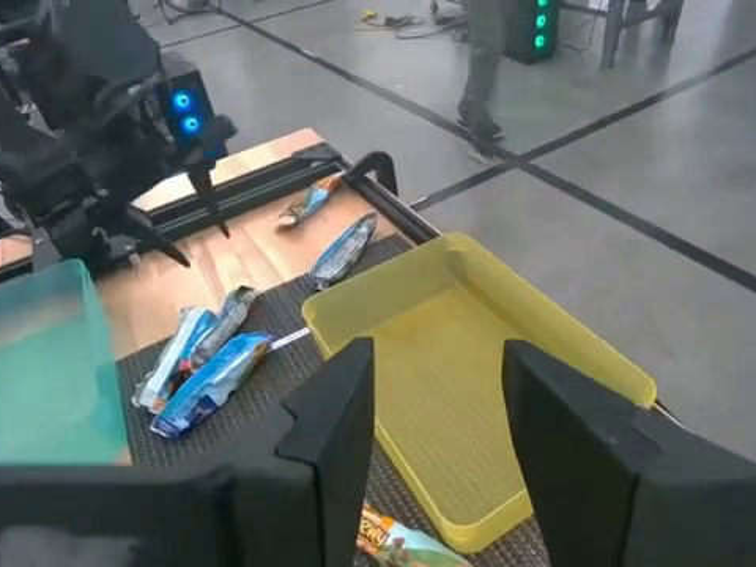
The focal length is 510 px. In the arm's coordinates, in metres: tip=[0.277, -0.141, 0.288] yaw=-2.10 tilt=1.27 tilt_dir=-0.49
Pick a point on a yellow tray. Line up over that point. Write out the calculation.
Yellow tray: at (479, 340)
Going straight down, the gripper lands: below the image
Error right in the image ~ 0.038 m
Error up in the image ~ 0.281 m
Image right, in the arm's axes = (cos(yaw), sin(yaw)) = (cos(-2.10), sin(-2.10)) = (-0.505, -0.863)
Image up, in the arm's axes = (-sin(yaw), cos(yaw)) = (0.863, -0.505)
Move = error right * image right + error up * image up = 0.038 * (-0.505, -0.863) + 0.281 * (0.863, -0.505) = (0.223, -0.175) m
New position = tip + move = (0.277, -0.141) + (0.223, -0.175) = (0.500, -0.316) m
Length of the move = sqrt(0.223**2 + (-0.175)**2) = 0.283 m
Lined up before moving (within 0.02 m)? 0.283 >= 0.02, so no
